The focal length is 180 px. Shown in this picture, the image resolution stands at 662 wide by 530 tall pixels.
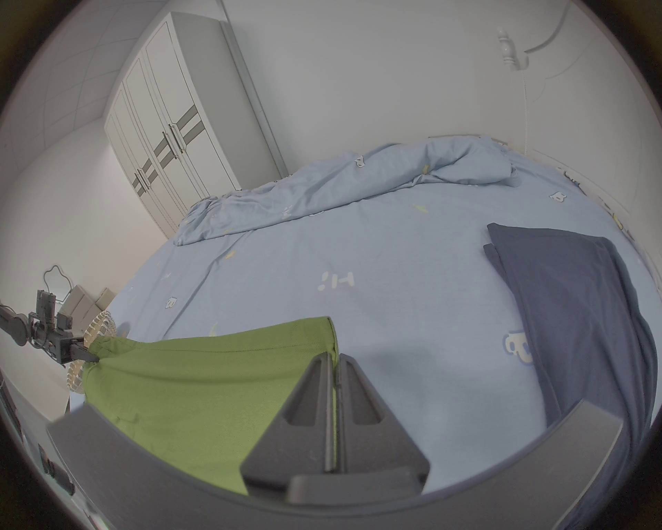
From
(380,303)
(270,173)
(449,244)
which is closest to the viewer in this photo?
(380,303)

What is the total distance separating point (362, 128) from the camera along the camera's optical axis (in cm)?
104.7

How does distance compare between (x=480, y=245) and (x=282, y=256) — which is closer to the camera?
(x=480, y=245)

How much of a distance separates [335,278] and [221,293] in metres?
0.212

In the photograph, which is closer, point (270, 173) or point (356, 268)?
point (356, 268)

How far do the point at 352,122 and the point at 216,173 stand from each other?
3.242 feet

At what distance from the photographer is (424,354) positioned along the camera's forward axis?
137 millimetres

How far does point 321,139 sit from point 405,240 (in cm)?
129.4

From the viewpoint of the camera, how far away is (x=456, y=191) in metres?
0.328

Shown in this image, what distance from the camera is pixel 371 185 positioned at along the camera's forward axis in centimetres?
40.1

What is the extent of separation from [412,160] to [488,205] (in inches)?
8.49

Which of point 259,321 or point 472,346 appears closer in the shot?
point 472,346

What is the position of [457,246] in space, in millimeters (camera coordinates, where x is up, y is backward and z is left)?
(27, -217, -177)

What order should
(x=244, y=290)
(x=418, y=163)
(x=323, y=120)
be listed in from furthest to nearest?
(x=323, y=120) → (x=418, y=163) → (x=244, y=290)

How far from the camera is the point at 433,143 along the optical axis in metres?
0.376

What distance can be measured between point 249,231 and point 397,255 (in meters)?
0.424

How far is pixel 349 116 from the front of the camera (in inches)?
39.69

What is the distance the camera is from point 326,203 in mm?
418

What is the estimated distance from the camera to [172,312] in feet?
0.968

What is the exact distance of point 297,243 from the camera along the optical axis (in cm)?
34.3

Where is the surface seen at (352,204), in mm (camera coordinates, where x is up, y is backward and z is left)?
(145, -407, -53)

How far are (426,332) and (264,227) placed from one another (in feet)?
1.468

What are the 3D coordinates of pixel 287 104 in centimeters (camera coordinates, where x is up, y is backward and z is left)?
(117.9, -101.2, 31.6)
